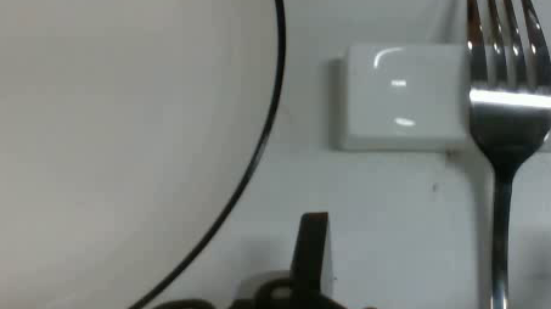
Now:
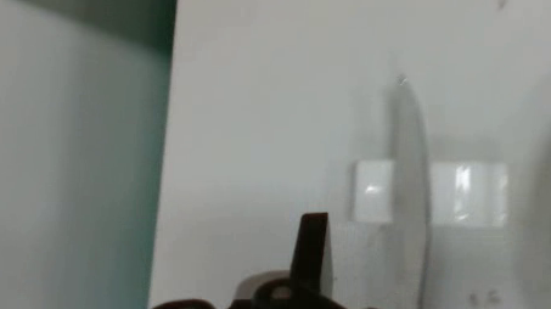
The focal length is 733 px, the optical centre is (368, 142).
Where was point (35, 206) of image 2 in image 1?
out of view
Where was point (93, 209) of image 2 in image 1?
out of view
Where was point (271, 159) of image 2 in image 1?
out of view
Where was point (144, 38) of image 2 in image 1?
out of view
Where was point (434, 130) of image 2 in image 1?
out of view
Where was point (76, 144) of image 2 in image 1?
out of view
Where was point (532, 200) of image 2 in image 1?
out of view
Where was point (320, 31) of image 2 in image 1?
out of view
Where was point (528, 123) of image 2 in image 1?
out of view
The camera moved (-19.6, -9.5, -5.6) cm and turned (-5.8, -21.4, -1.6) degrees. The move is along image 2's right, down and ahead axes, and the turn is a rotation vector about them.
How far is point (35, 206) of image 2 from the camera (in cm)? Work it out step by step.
Match in image 1: out of view, so can't triangulate
Depth ≈ 49.6 cm
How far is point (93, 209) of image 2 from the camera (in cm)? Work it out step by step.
Match in image 1: out of view, so can't triangulate
Depth ≈ 54.3 cm
